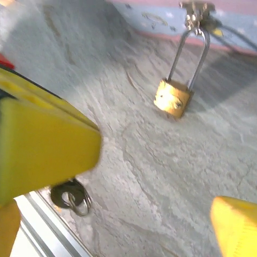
TCP lateral offset to the brass padlock at 173,98: Right by 5.0 centimetres
gripper approach distance the pastel tin at 241,21: 8.0 centimetres
the brass padlock at 173,98 along-axis distance ahead of gripper: 10.6 centimetres
the pastel tin at 241,21 offset left or right of the fingertips: Right by 8.0 centimetres
